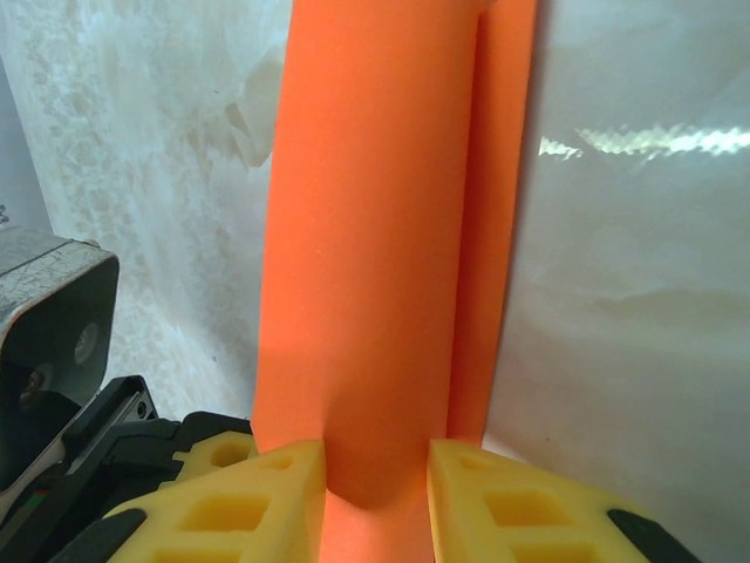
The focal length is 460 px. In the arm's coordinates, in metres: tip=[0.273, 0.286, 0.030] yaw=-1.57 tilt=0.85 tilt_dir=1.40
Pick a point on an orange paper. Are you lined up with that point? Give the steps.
Orange paper: at (369, 236)
Where the gripper would land, going straight down: (378, 460)
Offset right in the picture ≈ 0.000 m
Offset up in the picture ≈ 0.046 m
Picture right, in the arm's axes = (cos(yaw), sin(yaw)) = (cos(-1.57), sin(-1.57)) = (0.001, -1.000)
Picture up, in the arm's axes = (-sin(yaw), cos(yaw)) = (1.000, 0.001)
Move = offset right × picture right + offset up × picture up = 0.000 × (0.001, -1.000) + 0.046 × (1.000, 0.001) = (0.046, 0.000) m
New position = tip + move = (0.273, 0.286) + (0.046, 0.000) = (0.319, 0.286) m
Distance to move = √(0.046² + 0.000²) = 0.046 m
Lined up (within 0.02 m)? 0.046 ≥ 0.02, so no
